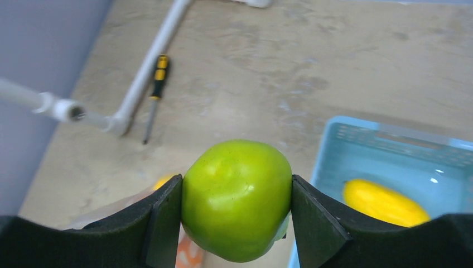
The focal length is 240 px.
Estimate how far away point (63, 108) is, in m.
0.375
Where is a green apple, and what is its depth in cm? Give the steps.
Position in the image: (237, 184)
Opposite edges: (182, 198), (290, 203)
Apparent size = √((290 − 182)² + (203 − 198)²) = 108 px
Actual size ≈ 5.7 cm
Distance from the camera = focal length × actual size / apparent size = 240 × 5.7 / 108 = 12.7 cm
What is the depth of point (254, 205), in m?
0.114
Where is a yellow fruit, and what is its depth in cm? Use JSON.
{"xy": [368, 197], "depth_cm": 33.1}
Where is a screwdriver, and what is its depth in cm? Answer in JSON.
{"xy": [163, 64], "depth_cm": 51.8}
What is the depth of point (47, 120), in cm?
59.2
